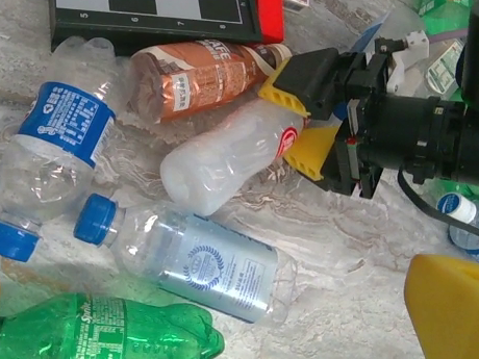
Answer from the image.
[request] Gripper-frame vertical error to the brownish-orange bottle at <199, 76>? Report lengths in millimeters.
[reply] 28 down
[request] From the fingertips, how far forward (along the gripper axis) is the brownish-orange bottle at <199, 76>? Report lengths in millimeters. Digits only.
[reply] 227
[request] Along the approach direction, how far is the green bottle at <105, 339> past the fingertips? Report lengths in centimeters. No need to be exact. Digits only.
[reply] 9
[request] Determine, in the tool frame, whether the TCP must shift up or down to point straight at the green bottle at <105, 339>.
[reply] down
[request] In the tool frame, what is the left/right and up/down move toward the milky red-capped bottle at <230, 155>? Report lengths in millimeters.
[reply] 24 to the right, then 79 down
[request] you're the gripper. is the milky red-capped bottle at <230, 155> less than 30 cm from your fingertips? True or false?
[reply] True.
